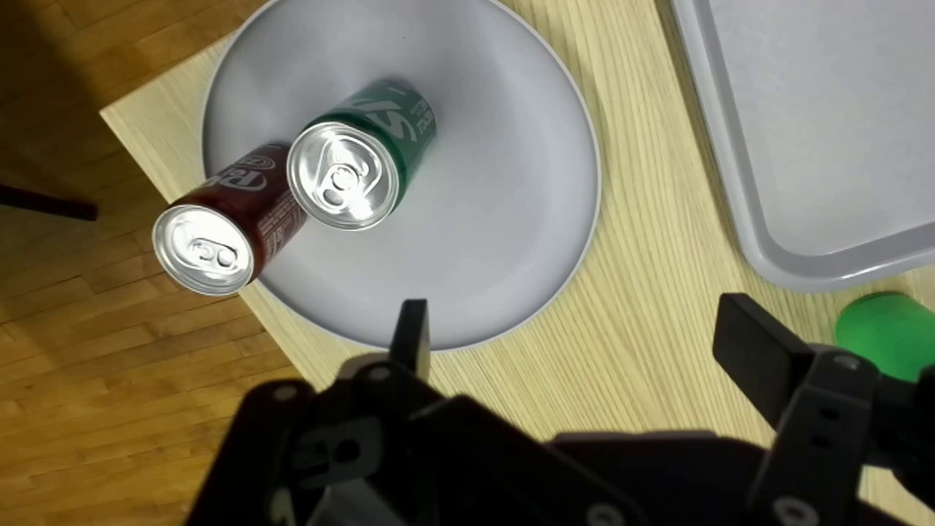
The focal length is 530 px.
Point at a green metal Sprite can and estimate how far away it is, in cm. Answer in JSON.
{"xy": [359, 148], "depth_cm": 24.4}
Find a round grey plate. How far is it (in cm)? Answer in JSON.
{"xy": [478, 245], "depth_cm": 38.0}
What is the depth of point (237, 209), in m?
0.276
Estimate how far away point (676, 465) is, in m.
0.087
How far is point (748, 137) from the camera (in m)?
0.328
